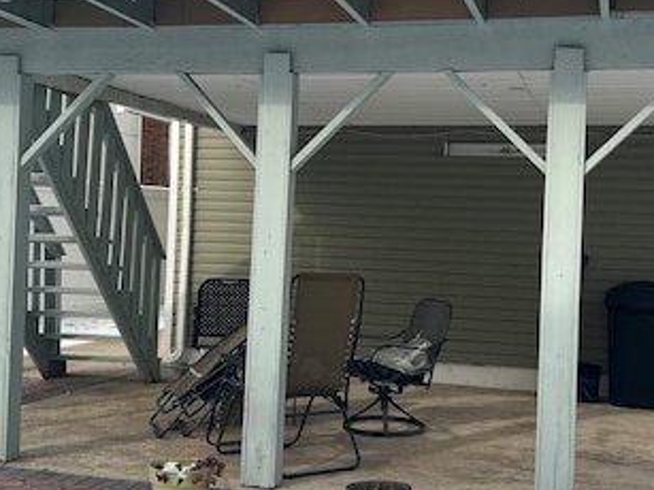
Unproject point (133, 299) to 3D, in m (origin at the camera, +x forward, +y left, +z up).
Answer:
(8.47, 1.64, -0.46)

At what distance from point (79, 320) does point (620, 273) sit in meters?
7.89

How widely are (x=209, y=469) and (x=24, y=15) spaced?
8.79ft

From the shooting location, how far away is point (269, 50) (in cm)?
515

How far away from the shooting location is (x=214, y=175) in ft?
31.2

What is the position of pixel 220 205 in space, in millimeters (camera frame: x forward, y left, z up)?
(9499, 1019, 382)

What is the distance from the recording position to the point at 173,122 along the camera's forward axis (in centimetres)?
911

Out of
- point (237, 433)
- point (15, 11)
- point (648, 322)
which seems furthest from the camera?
point (648, 322)

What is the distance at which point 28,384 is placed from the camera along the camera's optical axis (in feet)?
27.0

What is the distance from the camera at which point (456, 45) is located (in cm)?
490

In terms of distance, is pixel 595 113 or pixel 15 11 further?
pixel 595 113

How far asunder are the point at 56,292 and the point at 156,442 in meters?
2.38

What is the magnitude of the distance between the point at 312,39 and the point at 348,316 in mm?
1619

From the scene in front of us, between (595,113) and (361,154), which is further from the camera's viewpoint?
(361,154)

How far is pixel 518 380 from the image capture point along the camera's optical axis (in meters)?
8.63

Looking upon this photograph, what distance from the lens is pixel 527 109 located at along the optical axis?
7.41 m

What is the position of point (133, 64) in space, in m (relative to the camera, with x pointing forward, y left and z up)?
(5.44, 1.07, 0.99)

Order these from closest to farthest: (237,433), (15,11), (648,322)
(15,11) < (237,433) < (648,322)

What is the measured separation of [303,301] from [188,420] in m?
1.58

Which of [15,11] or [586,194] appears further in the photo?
[586,194]

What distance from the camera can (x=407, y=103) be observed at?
7208mm

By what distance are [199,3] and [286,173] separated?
1058mm

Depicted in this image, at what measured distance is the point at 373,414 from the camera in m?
7.31
